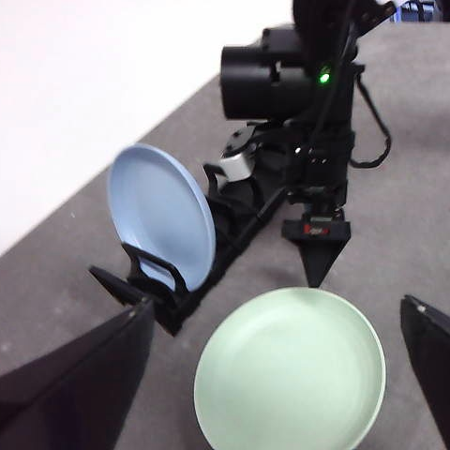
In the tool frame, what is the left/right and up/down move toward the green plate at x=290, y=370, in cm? Go 1.2 cm to the right and 24.0 cm down.
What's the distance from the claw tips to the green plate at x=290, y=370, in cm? Distance is 36.5 cm.
